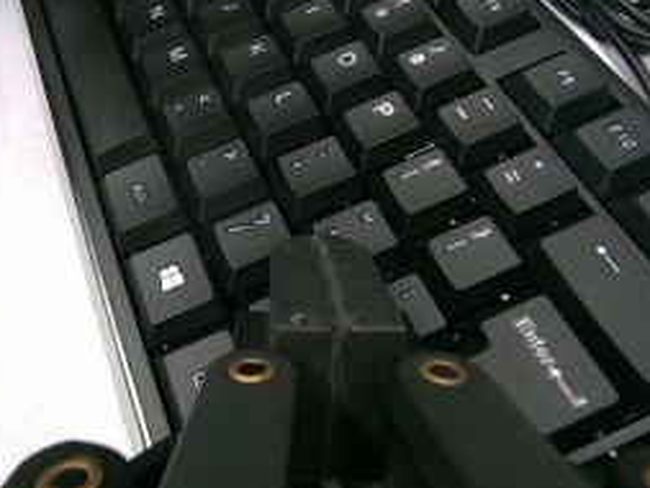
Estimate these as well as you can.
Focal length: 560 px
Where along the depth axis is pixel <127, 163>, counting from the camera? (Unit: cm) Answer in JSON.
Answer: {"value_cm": 13.1}
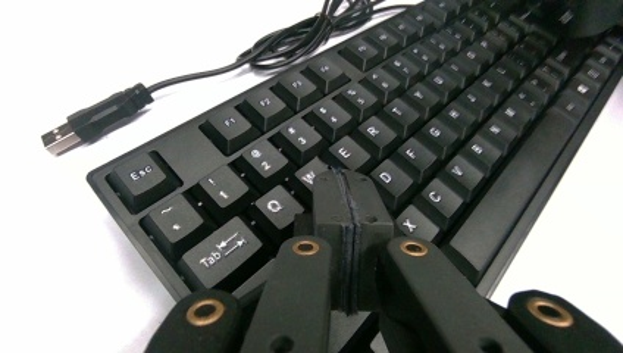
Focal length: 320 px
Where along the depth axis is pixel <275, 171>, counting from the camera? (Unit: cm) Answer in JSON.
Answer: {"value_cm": 12.0}
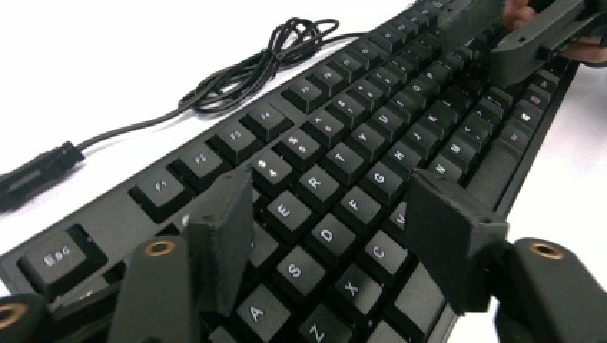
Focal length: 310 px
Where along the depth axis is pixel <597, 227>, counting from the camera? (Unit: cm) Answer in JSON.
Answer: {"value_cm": 16.8}
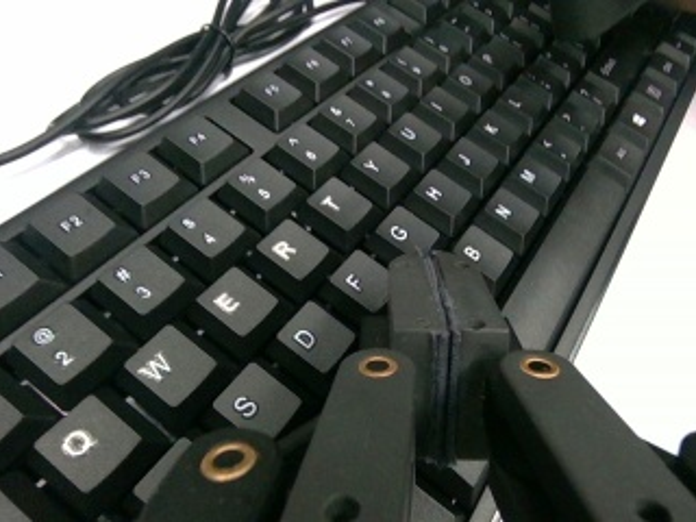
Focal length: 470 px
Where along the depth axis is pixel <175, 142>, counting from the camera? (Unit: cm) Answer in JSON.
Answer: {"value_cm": 13.0}
